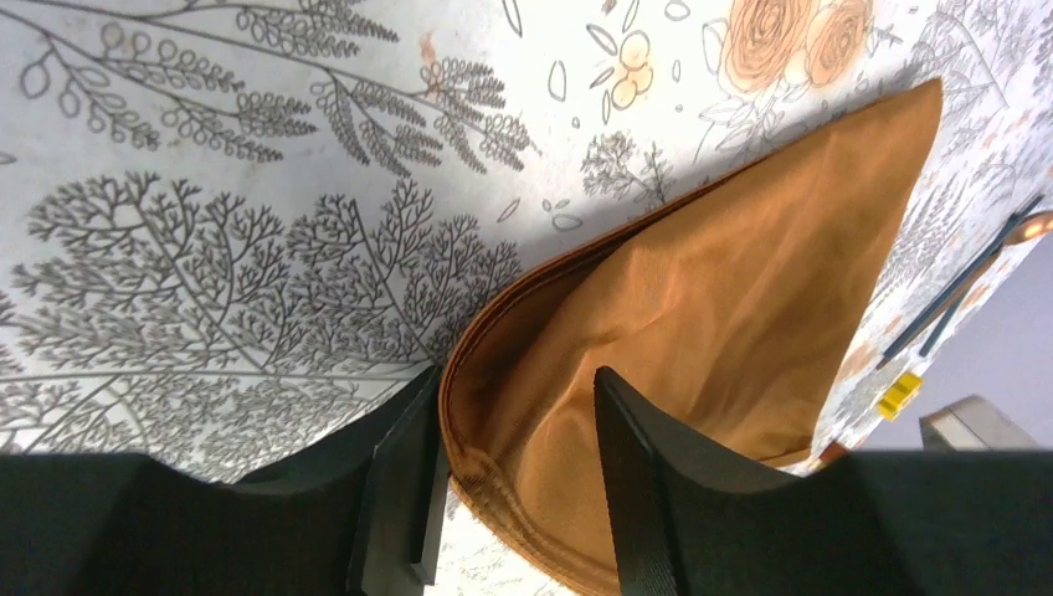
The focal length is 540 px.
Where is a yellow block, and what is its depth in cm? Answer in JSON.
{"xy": [898, 395], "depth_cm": 61.3}
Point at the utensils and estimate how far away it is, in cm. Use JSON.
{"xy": [962, 282], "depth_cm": 48.1}
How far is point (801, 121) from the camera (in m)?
0.185
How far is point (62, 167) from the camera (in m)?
0.078
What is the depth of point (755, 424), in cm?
26.7
